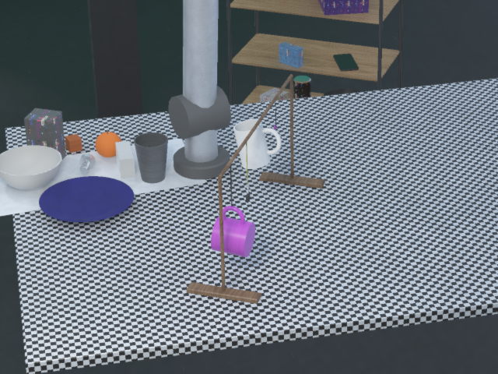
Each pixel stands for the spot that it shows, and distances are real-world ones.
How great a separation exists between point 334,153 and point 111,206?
0.611 metres

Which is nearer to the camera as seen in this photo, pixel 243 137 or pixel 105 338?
pixel 105 338

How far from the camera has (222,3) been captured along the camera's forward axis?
683.6 cm

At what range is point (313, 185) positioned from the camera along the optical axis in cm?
338.7

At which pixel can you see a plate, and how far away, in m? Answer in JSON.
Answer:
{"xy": [86, 199], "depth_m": 3.356}

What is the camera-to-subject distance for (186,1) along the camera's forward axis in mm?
3235

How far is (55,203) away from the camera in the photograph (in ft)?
10.929

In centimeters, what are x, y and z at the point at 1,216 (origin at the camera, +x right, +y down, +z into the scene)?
(-89.5, 10.8, 499.5)

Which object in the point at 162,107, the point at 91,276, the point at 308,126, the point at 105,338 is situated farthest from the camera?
the point at 162,107

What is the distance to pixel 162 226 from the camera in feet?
10.633

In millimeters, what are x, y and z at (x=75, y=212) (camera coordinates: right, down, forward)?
(-413, 60, 3299)

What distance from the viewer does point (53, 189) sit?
3.374 metres

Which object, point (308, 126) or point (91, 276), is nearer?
point (91, 276)

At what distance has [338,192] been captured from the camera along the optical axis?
3366 mm

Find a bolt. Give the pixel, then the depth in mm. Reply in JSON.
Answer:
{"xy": [86, 162], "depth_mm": 3476}

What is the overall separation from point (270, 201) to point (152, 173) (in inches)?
12.04

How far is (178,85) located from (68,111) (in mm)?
510

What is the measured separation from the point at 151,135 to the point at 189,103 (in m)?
0.146

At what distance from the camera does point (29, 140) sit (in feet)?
11.483
